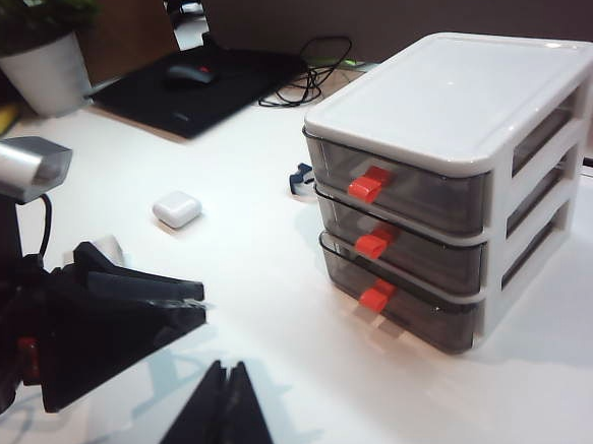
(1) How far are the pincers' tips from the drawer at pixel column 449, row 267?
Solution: 8.9 in.
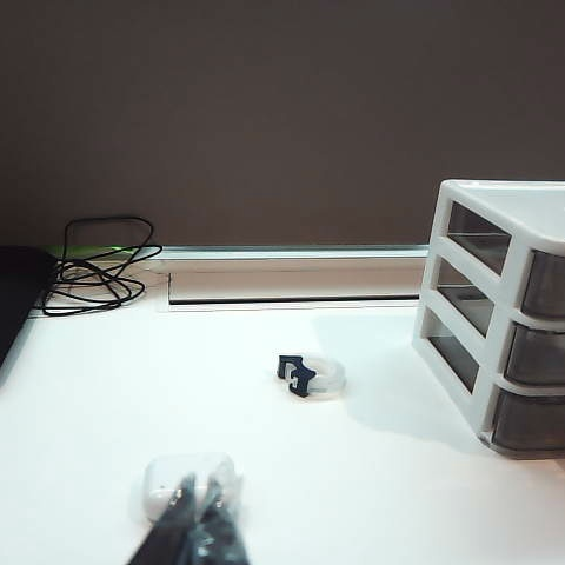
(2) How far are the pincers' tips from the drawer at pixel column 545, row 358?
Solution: 13.0 in.
